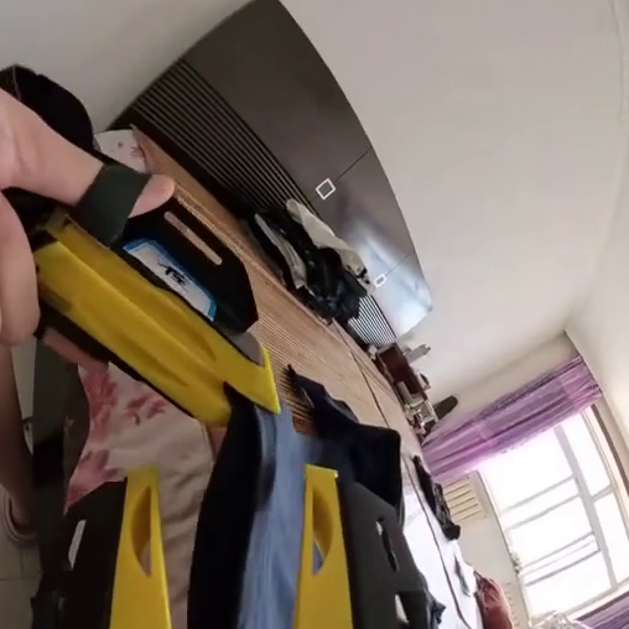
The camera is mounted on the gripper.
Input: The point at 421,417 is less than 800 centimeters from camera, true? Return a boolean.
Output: True
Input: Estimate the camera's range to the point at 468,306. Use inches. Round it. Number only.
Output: 134
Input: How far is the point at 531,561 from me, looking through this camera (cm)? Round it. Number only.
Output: 391
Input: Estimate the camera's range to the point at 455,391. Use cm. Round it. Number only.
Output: 521
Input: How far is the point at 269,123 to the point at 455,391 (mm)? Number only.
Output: 4799
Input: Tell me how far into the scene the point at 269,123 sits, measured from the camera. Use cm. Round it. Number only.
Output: 149
